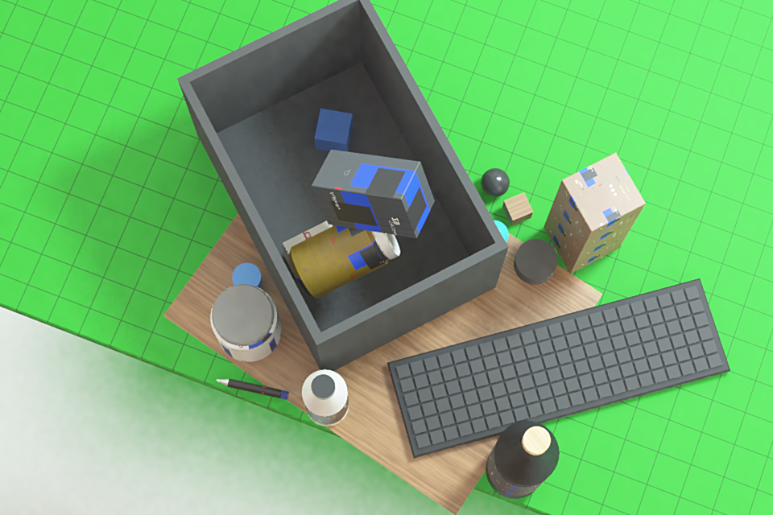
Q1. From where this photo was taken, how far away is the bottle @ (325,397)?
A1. I'd estimate 1.91 meters.

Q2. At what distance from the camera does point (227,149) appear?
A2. It's roughly 2.14 meters from the lens.

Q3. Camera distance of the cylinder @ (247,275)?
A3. Its depth is about 2.07 meters.

